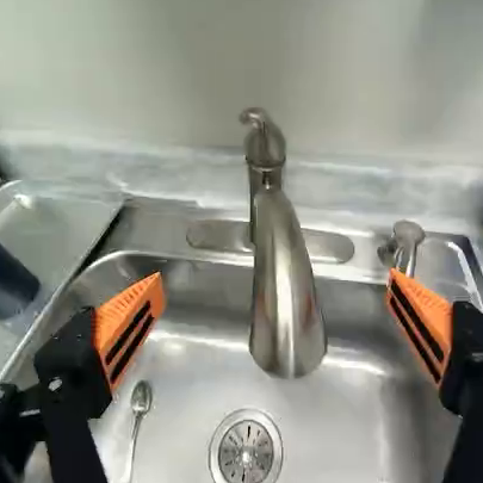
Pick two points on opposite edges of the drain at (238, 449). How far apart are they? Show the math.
Physical span ~ 11.3 cm
Endpoints: (210, 449), (282, 449)
Span in the image = 282 - 210 = 72 px
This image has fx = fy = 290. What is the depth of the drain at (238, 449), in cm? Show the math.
Depth = focal length * physical span / span in the image = 290 * 11.3 / 72 = 45.5 cm
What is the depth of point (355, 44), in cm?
32.7
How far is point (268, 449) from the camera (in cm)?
44.7
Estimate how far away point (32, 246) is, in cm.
44.5
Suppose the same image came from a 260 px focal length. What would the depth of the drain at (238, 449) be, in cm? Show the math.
Depth = focal length * physical span / span in the image = 260 * 11.3 / 72 = 40.8 cm
